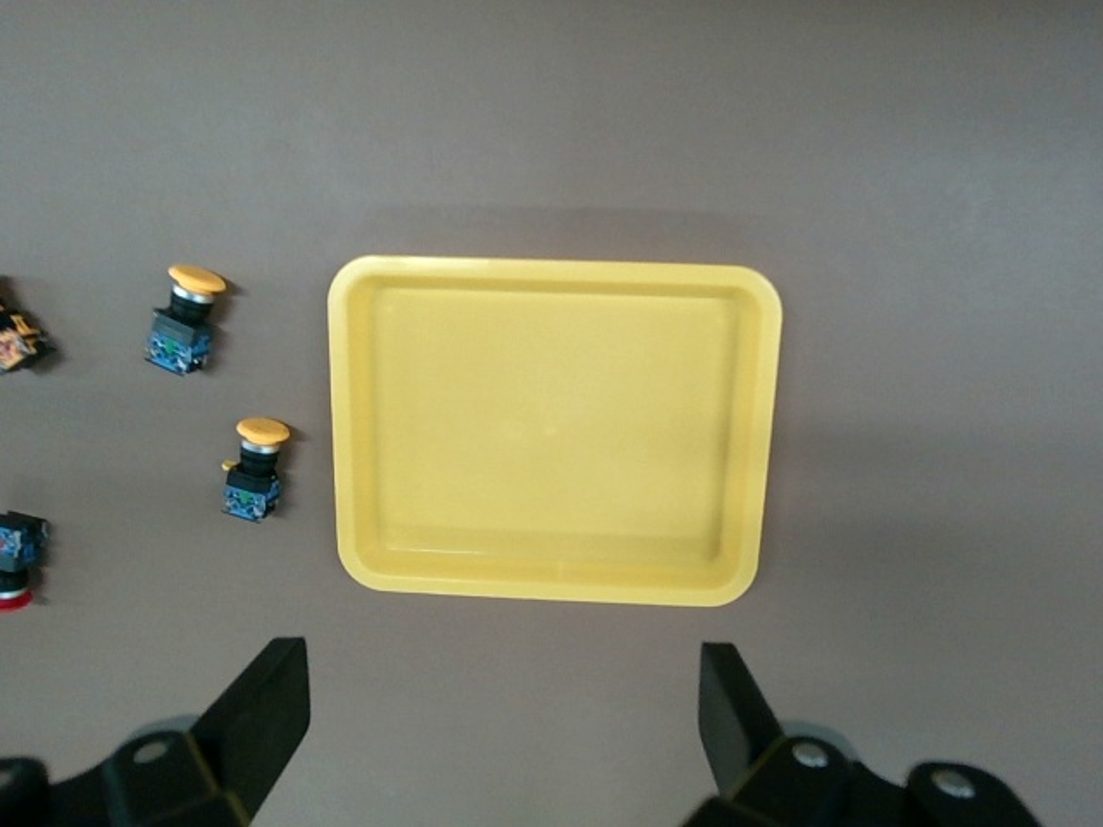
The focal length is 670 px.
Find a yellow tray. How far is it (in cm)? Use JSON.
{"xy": [554, 422], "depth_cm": 53.3}
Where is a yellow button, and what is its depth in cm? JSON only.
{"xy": [197, 279], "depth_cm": 49.2}
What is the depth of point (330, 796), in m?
0.618
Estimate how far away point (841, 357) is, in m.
0.511
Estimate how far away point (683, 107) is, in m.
0.480
